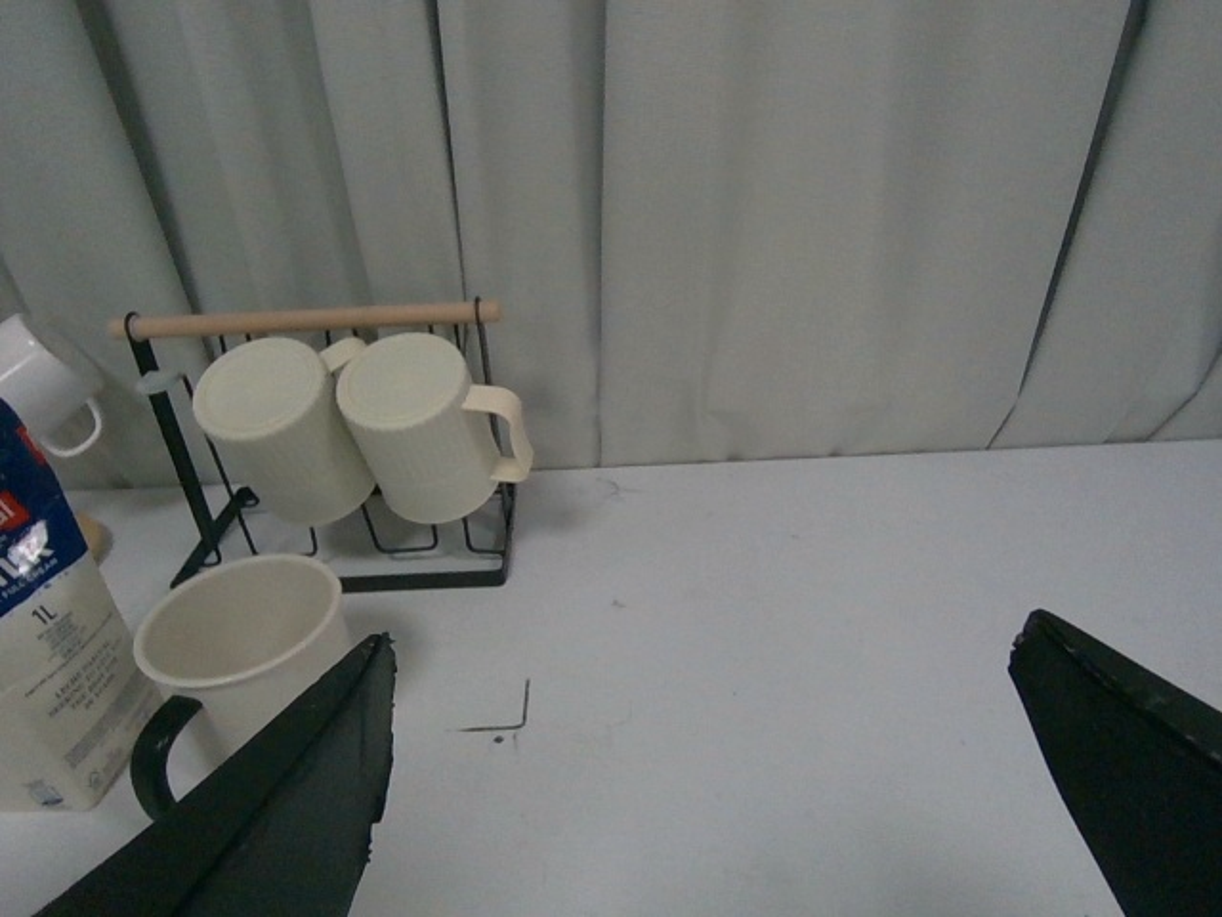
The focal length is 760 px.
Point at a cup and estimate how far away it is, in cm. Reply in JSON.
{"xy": [239, 640], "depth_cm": 41.0}
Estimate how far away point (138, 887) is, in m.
0.061
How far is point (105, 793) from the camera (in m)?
0.384
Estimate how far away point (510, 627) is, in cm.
48.6
